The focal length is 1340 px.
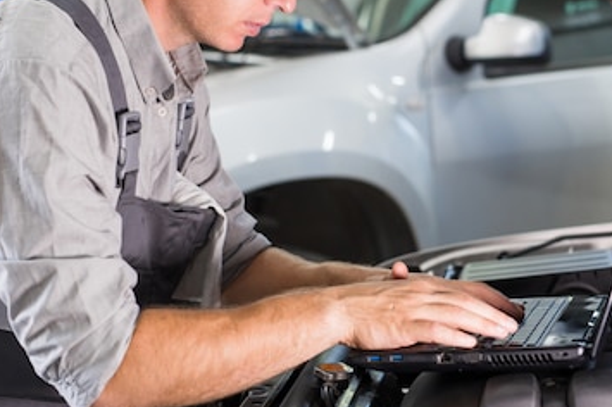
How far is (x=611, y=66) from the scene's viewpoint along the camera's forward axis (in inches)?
164

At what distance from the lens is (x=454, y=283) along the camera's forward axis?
172cm

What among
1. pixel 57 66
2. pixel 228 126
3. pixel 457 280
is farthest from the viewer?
pixel 228 126

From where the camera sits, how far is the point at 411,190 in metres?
3.81

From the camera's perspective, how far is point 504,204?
402 cm

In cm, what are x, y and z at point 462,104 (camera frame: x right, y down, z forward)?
(46, -29, 394)

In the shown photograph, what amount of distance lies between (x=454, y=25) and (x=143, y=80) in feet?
7.64

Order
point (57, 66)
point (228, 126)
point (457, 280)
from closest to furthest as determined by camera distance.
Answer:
point (57, 66), point (457, 280), point (228, 126)

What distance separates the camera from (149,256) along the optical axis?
185 centimetres

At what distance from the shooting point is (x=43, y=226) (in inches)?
58.4

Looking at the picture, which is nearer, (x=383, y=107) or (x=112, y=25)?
(x=112, y=25)

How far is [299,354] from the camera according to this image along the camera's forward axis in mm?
1578

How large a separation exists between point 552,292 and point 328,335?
1.78 ft

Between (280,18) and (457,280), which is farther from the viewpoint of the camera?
(280,18)

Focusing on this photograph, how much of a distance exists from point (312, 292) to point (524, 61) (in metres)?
2.28

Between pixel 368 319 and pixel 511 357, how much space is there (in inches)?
7.1

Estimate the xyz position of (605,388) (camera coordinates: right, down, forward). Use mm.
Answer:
(326, 202, 1454)

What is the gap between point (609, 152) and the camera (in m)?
4.10

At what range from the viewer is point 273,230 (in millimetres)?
3932

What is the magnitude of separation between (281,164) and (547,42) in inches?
33.7

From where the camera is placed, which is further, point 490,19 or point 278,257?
point 490,19

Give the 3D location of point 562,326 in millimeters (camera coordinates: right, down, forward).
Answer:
(318, 152, 1652)

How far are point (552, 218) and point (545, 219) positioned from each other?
24mm
